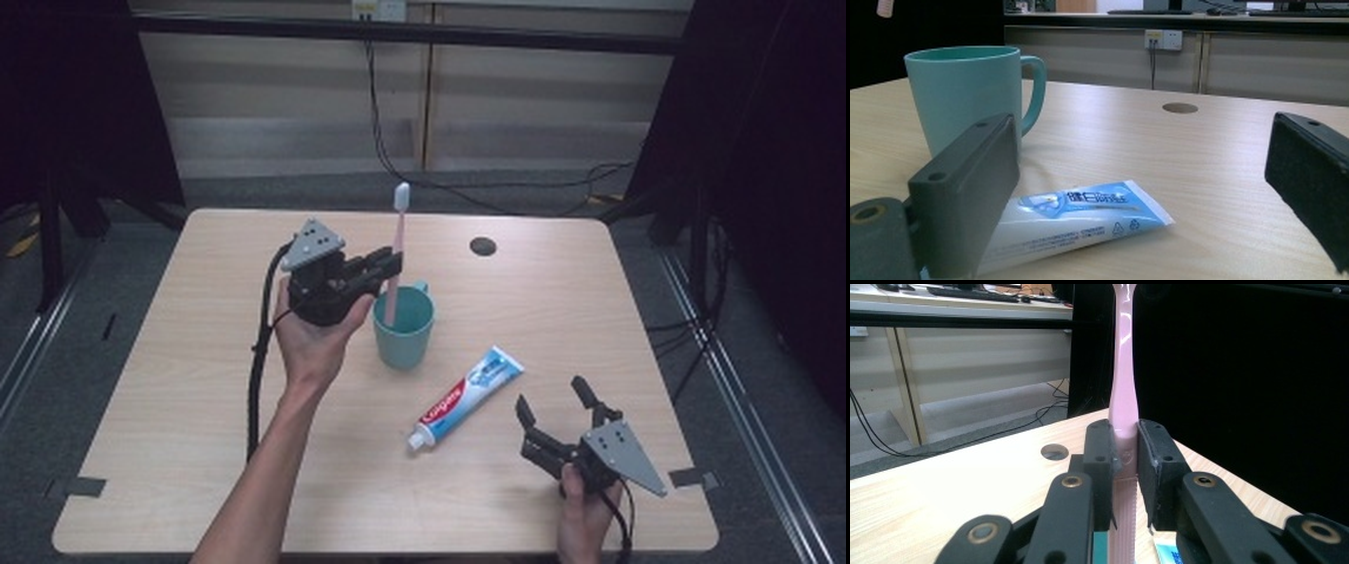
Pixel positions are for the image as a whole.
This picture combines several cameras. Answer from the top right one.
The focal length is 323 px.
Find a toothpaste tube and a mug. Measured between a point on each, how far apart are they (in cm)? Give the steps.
Toothpaste tube: at (1075, 217), depth ≈ 18.5 cm
Mug: at (967, 102), depth ≈ 23.4 cm
Offset in the image plane ≈ 10.8 cm
Depth offset = 23.4 − 18.5 = 4.9 cm
Total distance = √(offset in the image plane² + depth offset²) = √(10.8² + 4.9²) = 11.9 cm
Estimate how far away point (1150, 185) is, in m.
0.26
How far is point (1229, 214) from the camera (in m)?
0.22
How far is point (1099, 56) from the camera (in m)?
1.60
